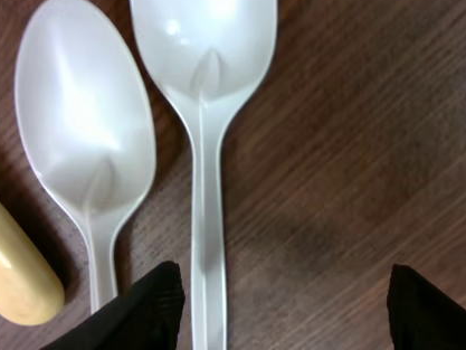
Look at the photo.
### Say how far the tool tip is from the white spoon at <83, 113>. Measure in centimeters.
Roughly 6.9 centimeters.

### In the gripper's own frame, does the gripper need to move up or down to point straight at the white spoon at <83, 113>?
Up.

